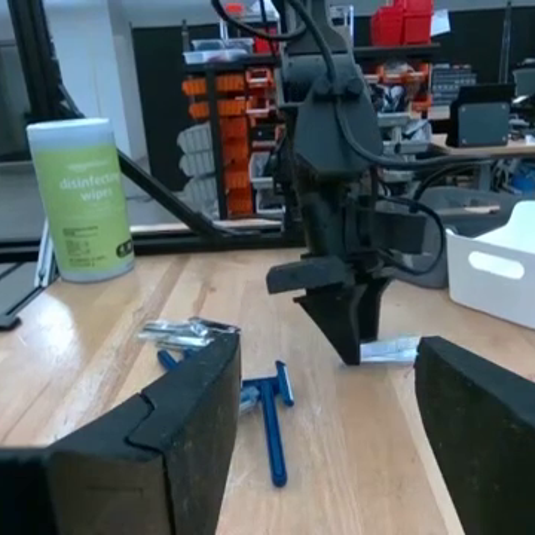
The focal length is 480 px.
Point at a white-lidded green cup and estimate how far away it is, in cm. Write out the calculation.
Location: (70, 143)
Opposite edges: (67, 120), (99, 279)
Size in pixels = √((99 − 67)² + (279 − 120)²) = 162 px
Actual size ≈ 20.8 cm
Depth = focal length × actual size ÷ size in pixels = 480 × 20.8 ÷ 162 = 61.6 cm
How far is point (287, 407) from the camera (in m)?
0.386
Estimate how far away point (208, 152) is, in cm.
280.1
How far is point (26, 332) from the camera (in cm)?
53.8
